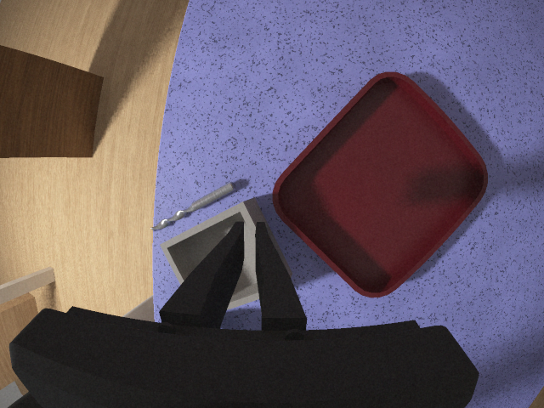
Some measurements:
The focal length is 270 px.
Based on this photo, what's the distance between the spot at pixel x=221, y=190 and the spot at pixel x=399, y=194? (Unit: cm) 14.0
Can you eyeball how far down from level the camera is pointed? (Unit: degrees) 77
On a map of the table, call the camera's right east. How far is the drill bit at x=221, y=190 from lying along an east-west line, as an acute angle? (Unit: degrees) 27
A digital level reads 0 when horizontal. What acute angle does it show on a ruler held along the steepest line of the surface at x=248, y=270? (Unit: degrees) 0
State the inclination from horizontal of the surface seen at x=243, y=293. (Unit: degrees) 89
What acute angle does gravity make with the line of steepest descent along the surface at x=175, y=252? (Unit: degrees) 0
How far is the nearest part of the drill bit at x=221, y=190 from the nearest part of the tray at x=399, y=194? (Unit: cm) 3.3
